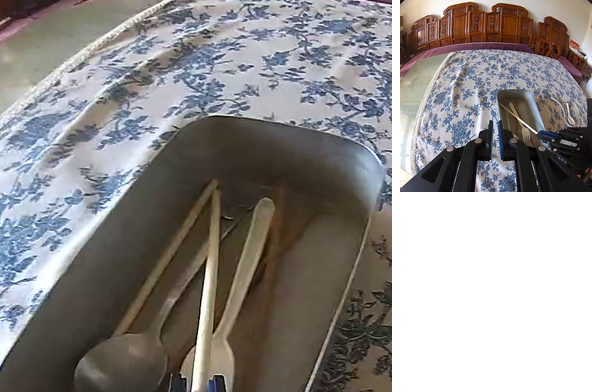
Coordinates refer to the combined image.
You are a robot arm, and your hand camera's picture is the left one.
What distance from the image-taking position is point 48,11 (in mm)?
1381

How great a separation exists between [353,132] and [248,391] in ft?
0.714

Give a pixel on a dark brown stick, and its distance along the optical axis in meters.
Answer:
(272,255), 0.224 meters

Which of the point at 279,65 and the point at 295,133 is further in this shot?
the point at 279,65

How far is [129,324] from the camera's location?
0.207 metres

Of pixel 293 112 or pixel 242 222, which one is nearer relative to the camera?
pixel 242 222

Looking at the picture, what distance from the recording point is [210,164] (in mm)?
264

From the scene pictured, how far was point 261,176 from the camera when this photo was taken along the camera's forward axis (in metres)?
0.259

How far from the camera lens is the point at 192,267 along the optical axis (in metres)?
0.228

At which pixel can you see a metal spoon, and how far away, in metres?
(122,368), 0.177 metres

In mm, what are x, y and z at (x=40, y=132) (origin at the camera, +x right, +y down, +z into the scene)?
(-161, -73, 399)

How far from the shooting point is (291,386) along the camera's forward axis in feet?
0.555

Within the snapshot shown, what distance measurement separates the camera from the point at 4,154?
15.18 inches

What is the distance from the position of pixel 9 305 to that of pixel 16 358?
3.68 inches

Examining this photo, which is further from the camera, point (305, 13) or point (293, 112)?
point (305, 13)

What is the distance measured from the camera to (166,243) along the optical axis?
24.1cm

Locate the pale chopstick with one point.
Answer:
(207, 294)

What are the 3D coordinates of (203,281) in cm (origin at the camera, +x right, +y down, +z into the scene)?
(0.4, 4.8, 22.1)

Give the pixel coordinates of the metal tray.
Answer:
[333, 300]

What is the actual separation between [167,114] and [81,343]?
23.6 centimetres

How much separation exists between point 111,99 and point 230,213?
217mm
